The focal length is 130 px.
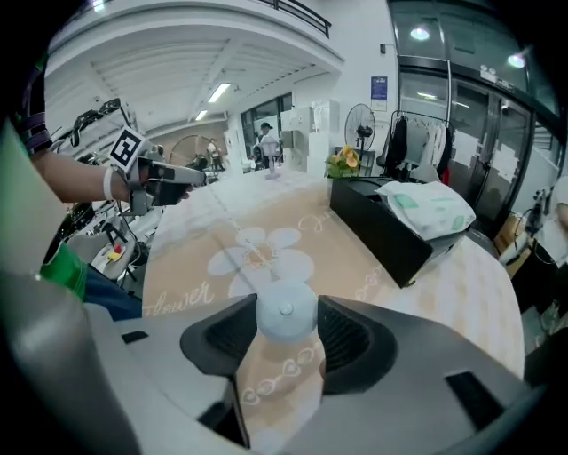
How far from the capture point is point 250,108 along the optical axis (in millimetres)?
3968

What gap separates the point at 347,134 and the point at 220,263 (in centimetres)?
319.4

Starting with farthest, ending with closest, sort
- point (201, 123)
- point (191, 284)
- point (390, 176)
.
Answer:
point (201, 123) > point (390, 176) > point (191, 284)

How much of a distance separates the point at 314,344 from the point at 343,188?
27.8 cm

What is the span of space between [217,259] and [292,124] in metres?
3.51

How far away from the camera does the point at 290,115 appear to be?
2549mm

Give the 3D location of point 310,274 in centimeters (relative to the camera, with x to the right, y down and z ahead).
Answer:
(3.3, 6.6, 19.6)

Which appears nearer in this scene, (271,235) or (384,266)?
(384,266)

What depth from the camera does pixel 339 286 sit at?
175 millimetres

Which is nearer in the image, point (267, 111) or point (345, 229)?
point (345, 229)

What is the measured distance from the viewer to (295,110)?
2.40 meters

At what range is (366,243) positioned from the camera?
0.746ft

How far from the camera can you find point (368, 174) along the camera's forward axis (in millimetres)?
2413

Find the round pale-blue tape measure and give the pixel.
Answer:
[286, 314]

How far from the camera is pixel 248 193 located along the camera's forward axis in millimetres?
471

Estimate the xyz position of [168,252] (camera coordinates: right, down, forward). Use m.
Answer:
(-0.270, 0.050, 0.240)

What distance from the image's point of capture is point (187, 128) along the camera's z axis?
384.5 centimetres

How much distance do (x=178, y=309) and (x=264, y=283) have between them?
0.451 ft
